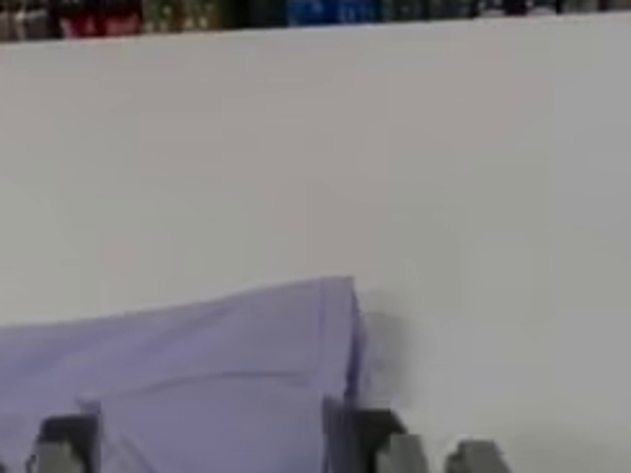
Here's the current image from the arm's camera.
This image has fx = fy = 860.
The distance from the camera to the surface at x=487, y=179 is 0.458 m.
The direct distance between the surface at x=487, y=179 and the surface at x=492, y=355 works out to 0.132 m.
Seen from the camera, the surface at x=187, y=427 lies at a depth of 0.324 m.
